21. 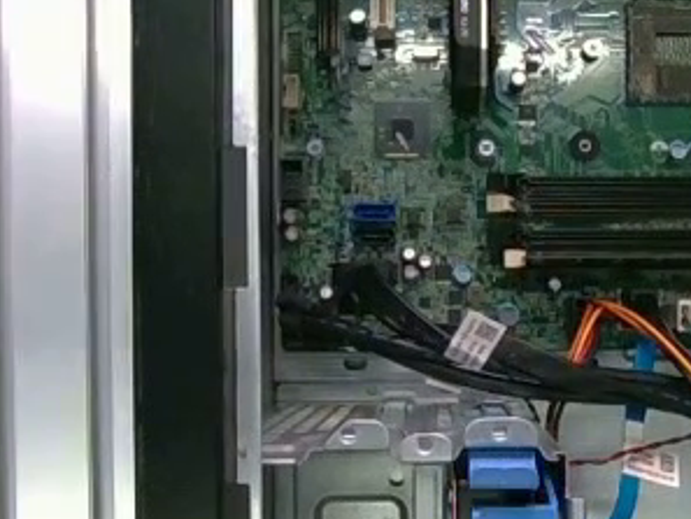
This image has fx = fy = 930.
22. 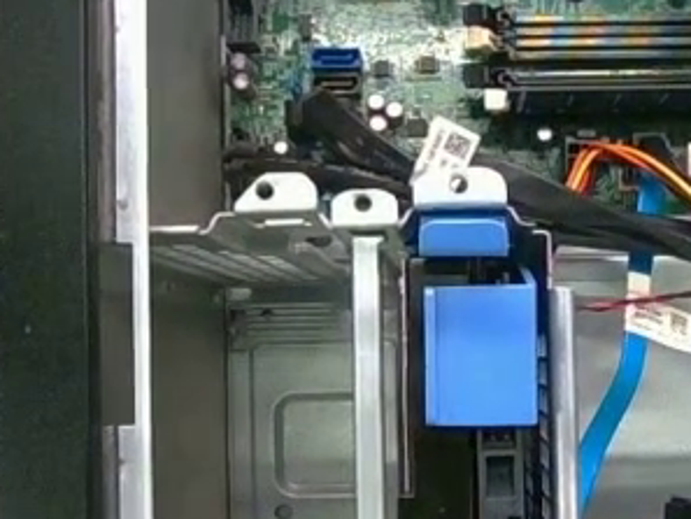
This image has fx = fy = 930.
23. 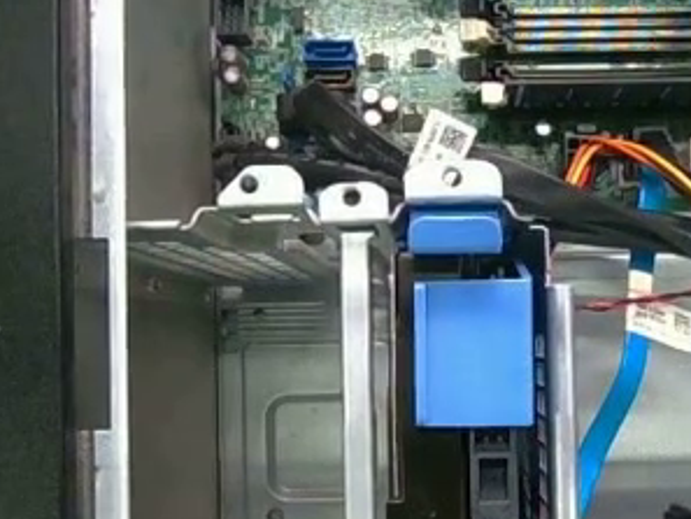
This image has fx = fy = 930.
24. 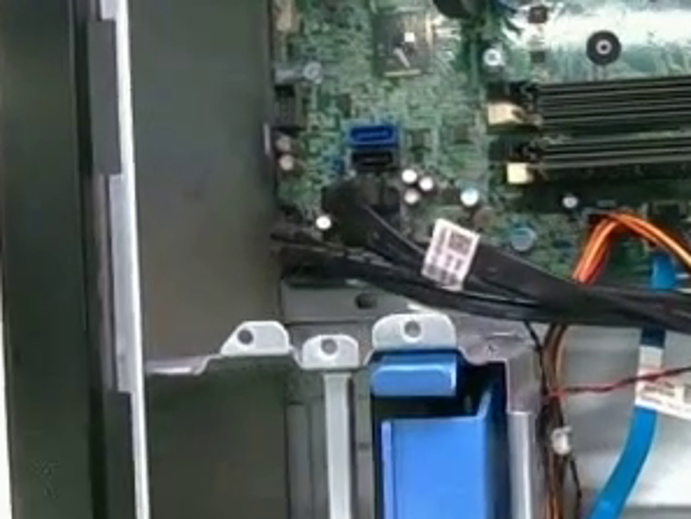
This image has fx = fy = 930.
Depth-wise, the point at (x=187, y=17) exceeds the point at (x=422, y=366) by 7 cm.
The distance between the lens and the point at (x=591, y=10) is 32 cm.
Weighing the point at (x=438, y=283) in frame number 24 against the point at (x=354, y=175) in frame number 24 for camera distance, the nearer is the point at (x=438, y=283) in frame number 24.
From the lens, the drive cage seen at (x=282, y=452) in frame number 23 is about 32 cm away.
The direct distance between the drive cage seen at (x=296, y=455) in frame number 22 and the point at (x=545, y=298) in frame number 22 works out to 17 cm.
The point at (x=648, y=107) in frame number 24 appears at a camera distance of 31 cm.
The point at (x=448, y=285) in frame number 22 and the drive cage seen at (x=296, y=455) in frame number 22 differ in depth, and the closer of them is the point at (x=448, y=285) in frame number 22.
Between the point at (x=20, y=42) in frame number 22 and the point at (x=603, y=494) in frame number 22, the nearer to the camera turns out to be the point at (x=20, y=42) in frame number 22.
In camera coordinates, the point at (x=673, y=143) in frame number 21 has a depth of 35 cm.
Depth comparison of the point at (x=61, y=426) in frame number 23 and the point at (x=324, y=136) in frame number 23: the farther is the point at (x=324, y=136) in frame number 23.
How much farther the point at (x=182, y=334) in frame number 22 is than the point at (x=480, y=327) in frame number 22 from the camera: 10 cm.
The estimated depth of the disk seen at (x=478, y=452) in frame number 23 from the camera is 17 cm.
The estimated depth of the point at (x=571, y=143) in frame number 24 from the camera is 32 cm.
